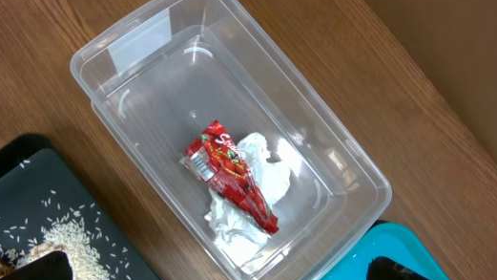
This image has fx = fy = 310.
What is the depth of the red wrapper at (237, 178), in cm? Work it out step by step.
Actual span ≈ 12.2 cm
Endpoints: (198, 139), (275, 216)
Apparent span = sqrt((275 - 198)^2 + (216 - 139)^2) = 109 px
Distance = focal length * actual span / apparent span = 310 * 12.2 / 109 = 34.7 cm
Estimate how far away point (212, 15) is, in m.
0.382
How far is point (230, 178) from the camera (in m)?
0.340
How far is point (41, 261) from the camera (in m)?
0.083
